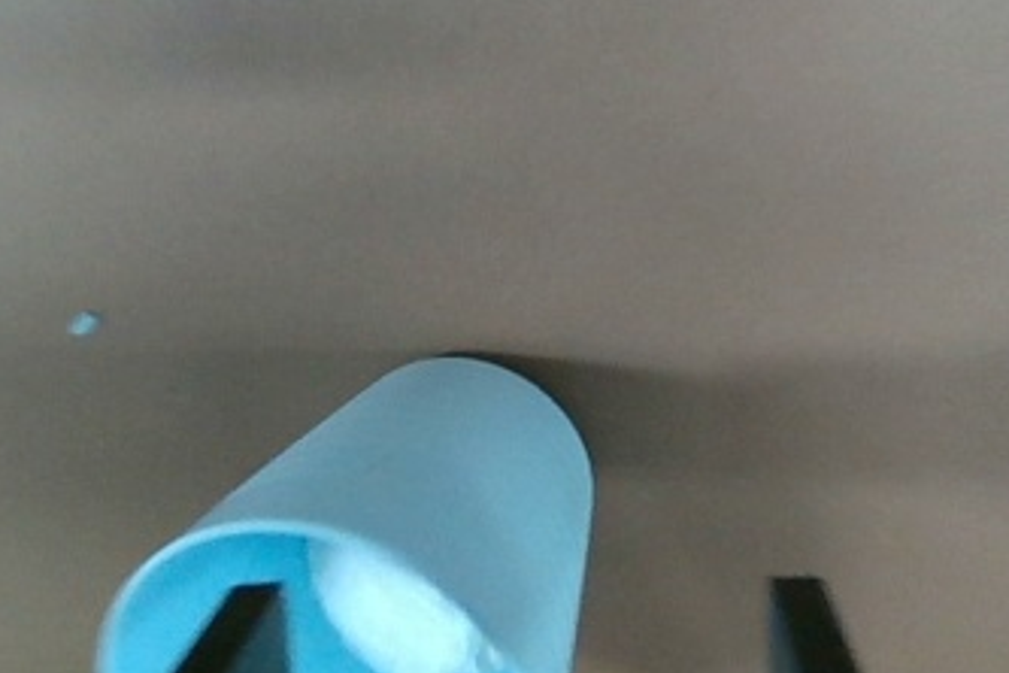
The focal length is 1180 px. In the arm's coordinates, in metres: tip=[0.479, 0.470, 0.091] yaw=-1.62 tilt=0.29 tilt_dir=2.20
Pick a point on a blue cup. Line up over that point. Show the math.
Blue cup: at (422, 529)
Going straight down, the gripper lands at: (530, 619)
Error right in the picture ≈ -0.018 m
Error up in the picture ≈ 0.007 m
Picture right, in the arm's axes = (cos(yaw), sin(yaw)) = (cos(-1.62), sin(-1.62)) = (-0.049, -0.999)
Picture up, in the arm's axes = (-sin(yaw), cos(yaw)) = (0.999, -0.049)
Move = error right × picture right + error up × picture up = -0.018 × (-0.049, -0.999) + 0.007 × (0.999, -0.049) = (0.008, 0.018) m
Goal = tip + move = (0.479, 0.470) + (0.008, 0.018) = (0.487, 0.488) m
Length of the move = √(0.008² + 0.018²) = 0.01970 m
Already lined up (within 0.02 m)? 0.01970 < 0.02, so yes
